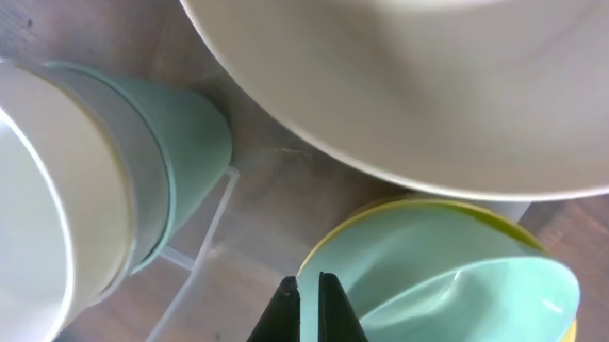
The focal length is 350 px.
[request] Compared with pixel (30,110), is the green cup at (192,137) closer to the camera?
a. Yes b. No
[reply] b. No
